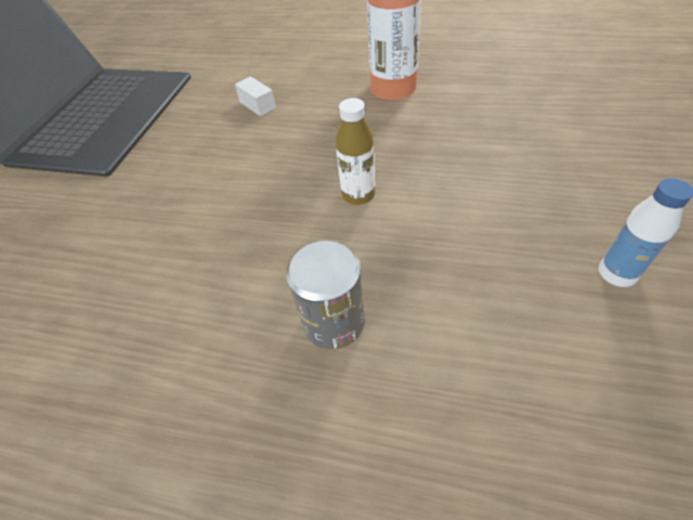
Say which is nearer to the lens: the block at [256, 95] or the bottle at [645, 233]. The bottle.
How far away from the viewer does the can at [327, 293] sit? 40.4 centimetres.
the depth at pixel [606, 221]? 57.2 centimetres.
